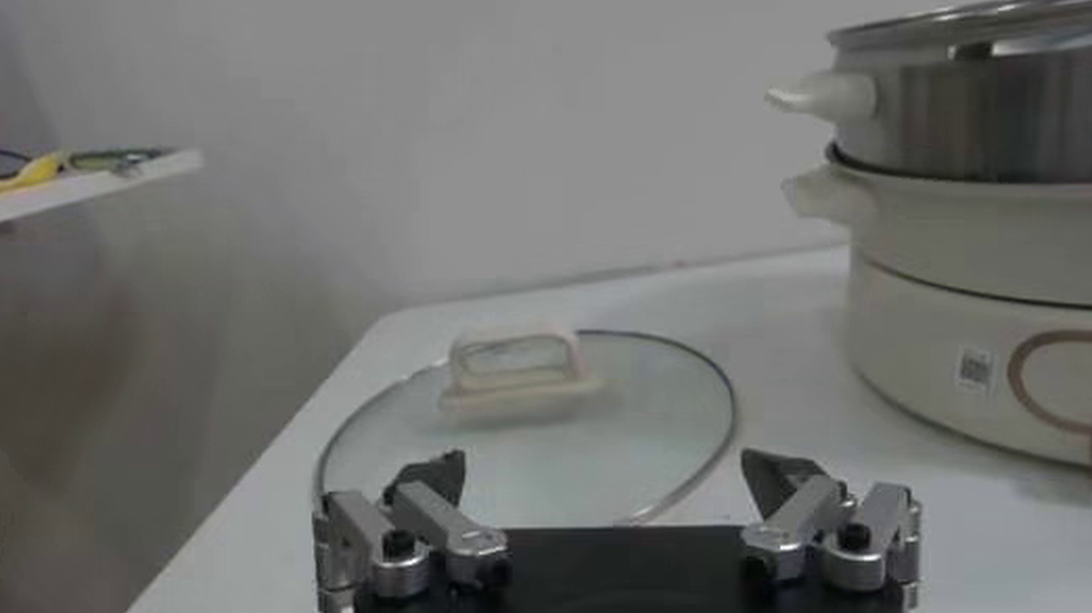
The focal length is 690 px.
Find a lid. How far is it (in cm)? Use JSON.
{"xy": [588, 417], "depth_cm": 47.2}
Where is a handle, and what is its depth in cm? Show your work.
Position in the image: (829, 95)
Edge pixels: (766, 97), (875, 97)
Size in pixels = 875 - 766 = 109 px
Real size: about 6.0 cm
Distance = focal length * real size / size in pixels = 690 * 6.0 / 109 = 38.0 cm
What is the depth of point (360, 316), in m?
0.797
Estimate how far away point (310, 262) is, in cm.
77.7
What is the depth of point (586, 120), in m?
0.704
